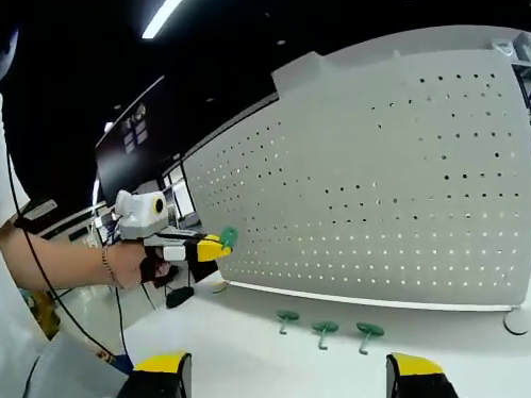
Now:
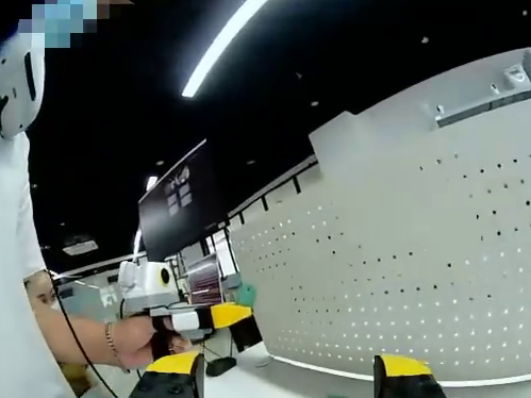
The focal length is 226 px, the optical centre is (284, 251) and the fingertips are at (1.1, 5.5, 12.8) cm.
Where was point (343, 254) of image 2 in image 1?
[295, 186]
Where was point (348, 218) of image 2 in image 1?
[298, 147]
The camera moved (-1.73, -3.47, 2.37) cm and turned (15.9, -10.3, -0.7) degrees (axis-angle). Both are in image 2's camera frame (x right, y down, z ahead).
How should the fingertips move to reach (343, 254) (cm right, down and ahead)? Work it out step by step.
Match in image 1: (295, 186)
Lens distortion: too large to triangulate
Depth ≈ 35.5 cm
Right of the camera ≈ 9.4 cm
Down from the camera ≈ 0.6 cm
Offset = (right, down, depth) - fingertips = (9.4, 0.6, 35.5) - (1.1, 5.5, 12.8) = (8.3, -4.9, 22.7) cm
Between the fingers? no
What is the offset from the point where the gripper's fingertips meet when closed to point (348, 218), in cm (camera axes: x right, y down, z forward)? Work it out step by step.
Match in image 1: (298, 147)
Lens distortion: too large to triangulate
Depth ≈ 33.4 cm
Right of the camera ≈ 9.7 cm
Down from the camera ≈ -5.0 cm
Offset = (right, down, depth) - fingertips = (9.7, -5.0, 33.4) - (1.1, 5.5, 12.8) = (8.6, -10.5, 20.6) cm
Between the fingers? no
